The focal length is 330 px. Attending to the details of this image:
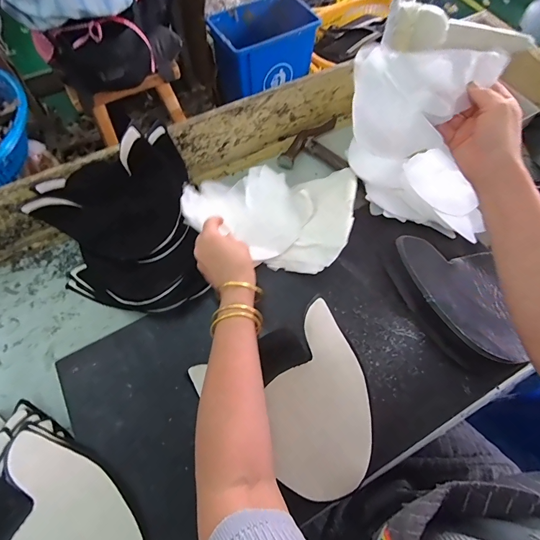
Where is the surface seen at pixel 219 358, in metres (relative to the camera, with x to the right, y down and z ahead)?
(-0.051, 0.088, 0.328)

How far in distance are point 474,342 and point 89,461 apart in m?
0.479

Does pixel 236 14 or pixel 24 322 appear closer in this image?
pixel 24 322

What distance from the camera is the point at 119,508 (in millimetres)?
349

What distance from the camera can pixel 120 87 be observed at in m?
1.008

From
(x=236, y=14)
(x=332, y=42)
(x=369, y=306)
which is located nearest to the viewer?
(x=369, y=306)

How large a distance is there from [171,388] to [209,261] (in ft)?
0.536

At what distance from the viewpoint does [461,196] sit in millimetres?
469

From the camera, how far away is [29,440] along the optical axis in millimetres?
370

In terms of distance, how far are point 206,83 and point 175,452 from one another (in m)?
1.718

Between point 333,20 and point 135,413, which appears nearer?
point 135,413

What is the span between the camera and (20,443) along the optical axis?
0.367 meters

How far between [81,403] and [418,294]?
1.491 ft

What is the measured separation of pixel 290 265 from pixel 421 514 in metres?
0.309

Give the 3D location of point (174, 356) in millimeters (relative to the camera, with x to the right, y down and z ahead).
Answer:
(-123, 112, 424)

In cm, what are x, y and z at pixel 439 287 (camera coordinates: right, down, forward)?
(23.0, 2.4, 44.7)

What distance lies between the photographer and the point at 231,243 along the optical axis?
1.366ft

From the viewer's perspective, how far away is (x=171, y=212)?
51.4 centimetres

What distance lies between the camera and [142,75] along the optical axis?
1004 millimetres

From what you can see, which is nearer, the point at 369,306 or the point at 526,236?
the point at 526,236

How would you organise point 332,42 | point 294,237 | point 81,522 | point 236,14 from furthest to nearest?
point 332,42 > point 236,14 > point 294,237 > point 81,522

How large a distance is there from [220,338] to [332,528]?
29.9 cm

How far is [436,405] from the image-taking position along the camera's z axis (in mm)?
392
